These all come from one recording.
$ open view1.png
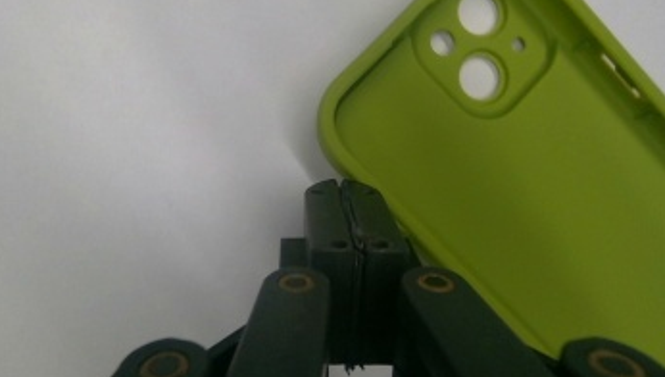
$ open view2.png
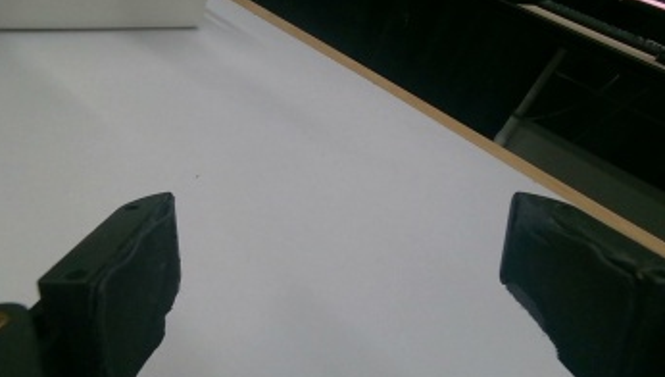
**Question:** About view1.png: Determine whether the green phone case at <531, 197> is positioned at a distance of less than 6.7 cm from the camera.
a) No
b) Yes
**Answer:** a

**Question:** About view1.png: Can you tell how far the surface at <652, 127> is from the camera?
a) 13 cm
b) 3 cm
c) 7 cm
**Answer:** a

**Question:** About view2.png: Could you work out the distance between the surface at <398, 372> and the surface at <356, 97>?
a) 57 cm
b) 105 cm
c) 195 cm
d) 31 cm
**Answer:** d

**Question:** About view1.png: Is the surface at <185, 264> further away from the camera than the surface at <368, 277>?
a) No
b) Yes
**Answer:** b

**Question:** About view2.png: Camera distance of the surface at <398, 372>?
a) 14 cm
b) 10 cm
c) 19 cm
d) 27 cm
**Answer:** c

